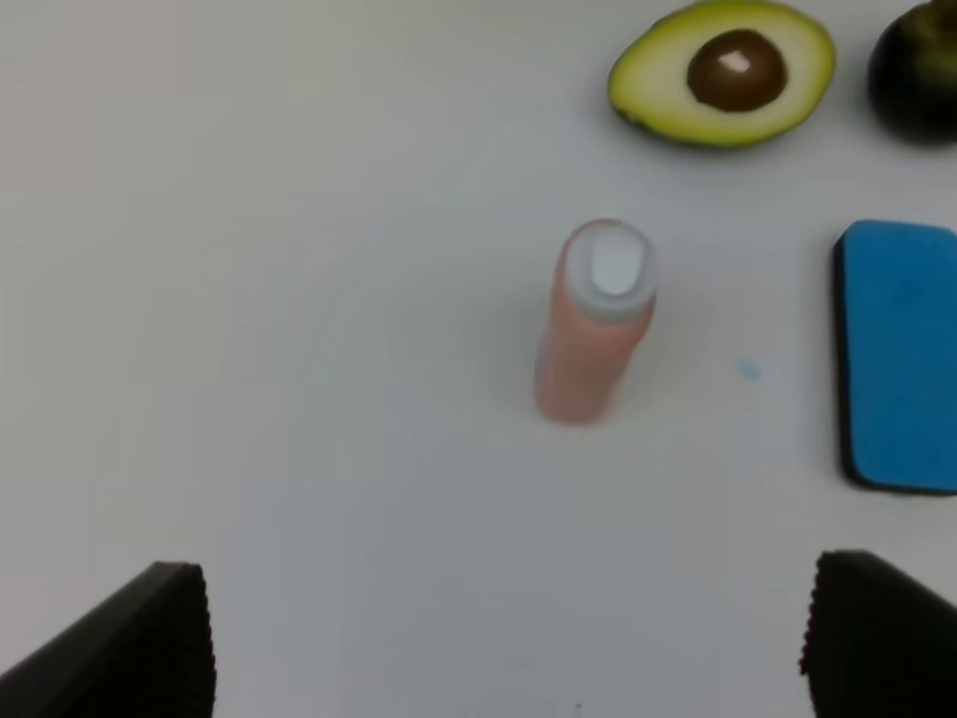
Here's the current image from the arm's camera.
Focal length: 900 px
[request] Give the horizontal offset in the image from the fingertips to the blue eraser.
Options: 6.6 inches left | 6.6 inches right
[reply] 6.6 inches right
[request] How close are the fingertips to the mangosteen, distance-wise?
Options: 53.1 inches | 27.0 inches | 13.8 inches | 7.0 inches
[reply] 13.8 inches
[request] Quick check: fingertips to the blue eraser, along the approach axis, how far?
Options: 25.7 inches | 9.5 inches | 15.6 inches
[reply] 9.5 inches
